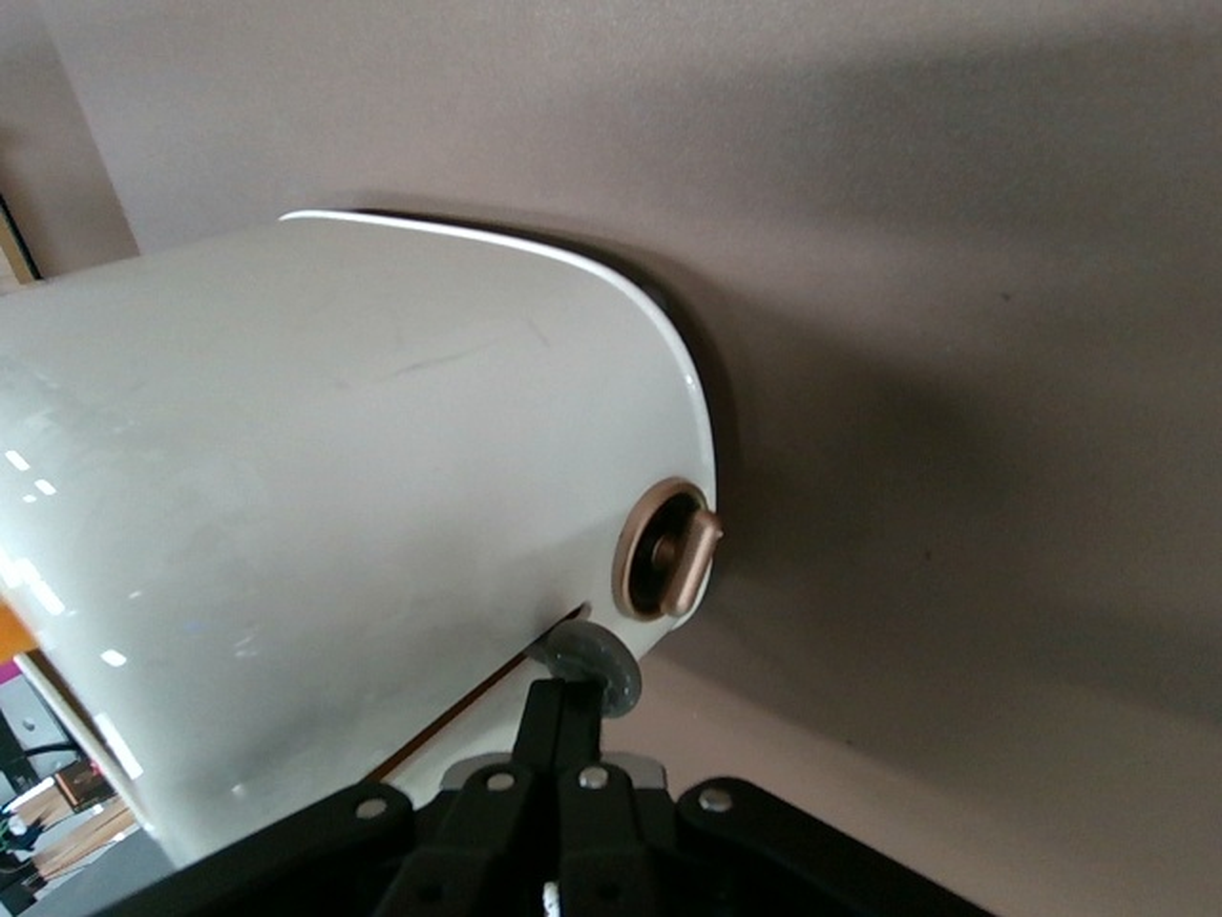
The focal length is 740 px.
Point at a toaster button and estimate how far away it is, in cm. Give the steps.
Pixel: (590, 661)
Opposite edges: (551, 630), (638, 698)
Size in pixels = sqrt((638 - 551)^2 + (698 - 630)^2) = 110 px
Physical size: about 2.4 cm
Distance = focal length * physical size / size in pixels = 740 * 2.4 / 110 = 16.1 cm
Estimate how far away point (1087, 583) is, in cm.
17.0
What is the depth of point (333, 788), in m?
0.135
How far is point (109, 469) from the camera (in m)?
0.123
